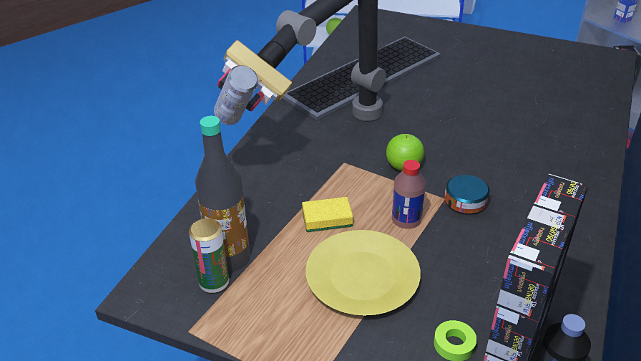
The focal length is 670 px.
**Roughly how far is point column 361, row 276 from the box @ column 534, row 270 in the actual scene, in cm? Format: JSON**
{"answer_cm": 41}

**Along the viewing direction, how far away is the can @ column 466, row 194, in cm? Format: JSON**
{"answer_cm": 129}

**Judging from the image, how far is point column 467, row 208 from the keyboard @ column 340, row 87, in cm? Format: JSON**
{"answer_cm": 51}

